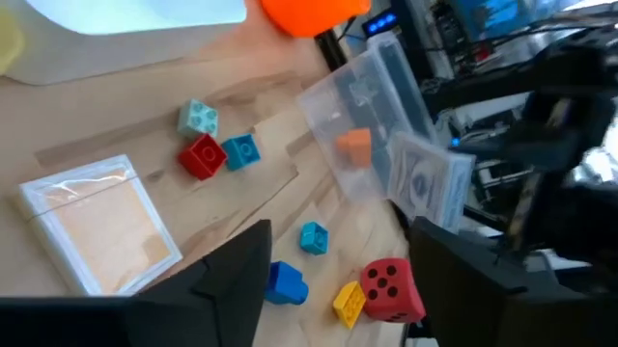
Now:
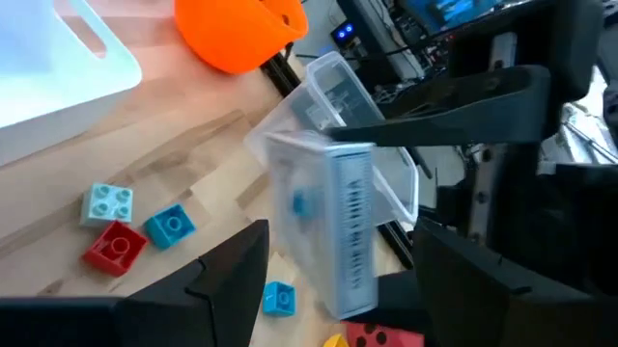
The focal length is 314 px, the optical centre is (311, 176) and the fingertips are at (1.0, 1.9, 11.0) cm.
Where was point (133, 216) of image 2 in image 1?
[217, 133]
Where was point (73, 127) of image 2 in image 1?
[181, 49]
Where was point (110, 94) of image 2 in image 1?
[225, 23]
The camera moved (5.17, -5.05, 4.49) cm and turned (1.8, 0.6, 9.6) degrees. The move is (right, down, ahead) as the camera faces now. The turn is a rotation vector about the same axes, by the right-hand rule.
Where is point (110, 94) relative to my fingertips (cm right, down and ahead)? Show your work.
Match in image 1: (225, 23)
Lens distortion: small
Without the rotation = (225, 23) rotated by (-1.8, -0.6, -9.6) degrees = (199, 51)
Shift in x = 199 - 110 = 89 px
Pixels from centre = 199 - 311 = -112 px
Depth = (focal length * move right - pixels from centre * move ahead) / shift = (314 * 5.17 - (-112) * 4.49) / 89 = (1623.38 - (-502.88)) / 89 = 2126.26 / 89 = 23.9 cm
Right of the camera ≈ -15.5 cm
Down from the camera ≈ -6.3 cm
From the fingertips = (right, down, depth) - fingertips = (-15.5, -6.3, 23.9) - (1.0, 1.9, 11.0) = (-16.5, -8.2, 12.9) cm
Between the fingers? no
